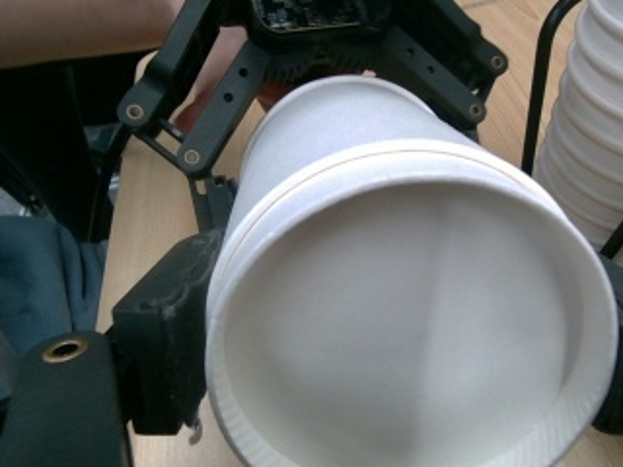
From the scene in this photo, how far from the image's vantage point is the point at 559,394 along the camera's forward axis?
0.072 metres

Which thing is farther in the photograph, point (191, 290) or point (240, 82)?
point (240, 82)

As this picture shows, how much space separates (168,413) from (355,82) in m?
0.099

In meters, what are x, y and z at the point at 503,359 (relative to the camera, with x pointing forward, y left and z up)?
(0.072, -0.034, -0.022)

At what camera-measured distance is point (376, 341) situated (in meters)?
0.070

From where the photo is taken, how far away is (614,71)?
0.468 ft

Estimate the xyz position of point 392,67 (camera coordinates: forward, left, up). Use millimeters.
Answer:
(160, -31, 64)

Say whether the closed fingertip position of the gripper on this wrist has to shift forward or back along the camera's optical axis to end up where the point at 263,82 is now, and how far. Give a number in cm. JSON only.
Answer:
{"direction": "forward", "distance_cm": 4.3}

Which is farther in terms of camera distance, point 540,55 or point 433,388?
point 540,55

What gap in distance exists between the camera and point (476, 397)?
0.075 metres

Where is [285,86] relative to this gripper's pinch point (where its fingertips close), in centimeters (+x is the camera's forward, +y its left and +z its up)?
(4.8, 2.6, 6.2)

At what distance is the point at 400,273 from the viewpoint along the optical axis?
6.6 centimetres

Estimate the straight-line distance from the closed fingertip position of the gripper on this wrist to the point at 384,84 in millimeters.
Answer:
61

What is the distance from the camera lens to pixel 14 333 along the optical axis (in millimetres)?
263

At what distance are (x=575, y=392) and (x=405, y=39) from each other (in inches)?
5.25

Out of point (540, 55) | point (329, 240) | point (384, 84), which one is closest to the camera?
point (329, 240)

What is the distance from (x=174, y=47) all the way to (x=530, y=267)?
0.129 metres

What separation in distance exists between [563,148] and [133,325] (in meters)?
0.193

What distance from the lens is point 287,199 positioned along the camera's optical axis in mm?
62

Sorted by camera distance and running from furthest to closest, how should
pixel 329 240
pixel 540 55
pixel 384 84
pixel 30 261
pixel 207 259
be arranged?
1. pixel 30 261
2. pixel 540 55
3. pixel 384 84
4. pixel 207 259
5. pixel 329 240

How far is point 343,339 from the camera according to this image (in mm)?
70

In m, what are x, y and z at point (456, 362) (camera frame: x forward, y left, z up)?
(0.072, -0.025, -0.023)

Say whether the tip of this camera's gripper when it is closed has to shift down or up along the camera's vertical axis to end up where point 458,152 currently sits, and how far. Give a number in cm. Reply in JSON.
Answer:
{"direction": "up", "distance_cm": 1.8}

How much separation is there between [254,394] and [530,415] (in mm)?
50

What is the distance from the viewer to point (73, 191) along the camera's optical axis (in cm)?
43.4

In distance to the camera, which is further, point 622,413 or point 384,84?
point 384,84

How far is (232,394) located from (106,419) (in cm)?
2.3
